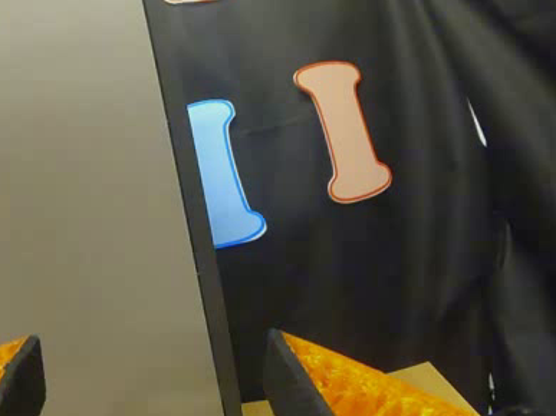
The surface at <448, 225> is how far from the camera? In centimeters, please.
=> 98cm
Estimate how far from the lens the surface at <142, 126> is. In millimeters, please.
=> 313mm
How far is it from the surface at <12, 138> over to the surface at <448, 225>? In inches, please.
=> 35in
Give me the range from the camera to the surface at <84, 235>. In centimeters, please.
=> 32cm
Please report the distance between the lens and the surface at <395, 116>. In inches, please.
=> 38in
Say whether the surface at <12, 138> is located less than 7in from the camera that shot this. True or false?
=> false
